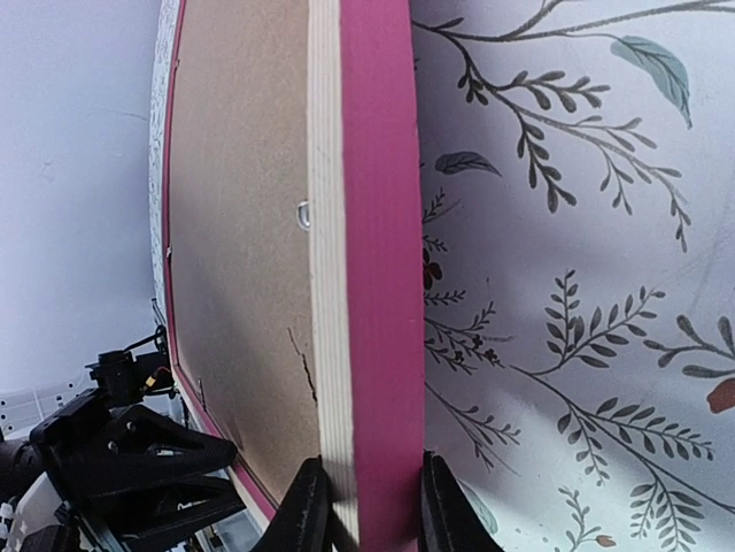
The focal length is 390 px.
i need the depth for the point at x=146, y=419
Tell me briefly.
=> It's roughly 186 mm from the lens.
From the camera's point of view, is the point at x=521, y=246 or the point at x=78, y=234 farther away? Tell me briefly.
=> That would be the point at x=78, y=234.
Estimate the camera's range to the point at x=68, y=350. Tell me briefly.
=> Around 629 mm.
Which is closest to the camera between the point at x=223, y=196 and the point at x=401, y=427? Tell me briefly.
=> The point at x=401, y=427, I think.
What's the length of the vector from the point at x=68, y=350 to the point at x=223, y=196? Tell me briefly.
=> Estimated: 727 mm.
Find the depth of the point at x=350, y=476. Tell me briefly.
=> 74 mm from the camera.
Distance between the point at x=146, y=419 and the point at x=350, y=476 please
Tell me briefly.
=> That's roughly 170 mm.
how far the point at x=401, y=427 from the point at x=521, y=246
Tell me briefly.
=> Around 60 mm.
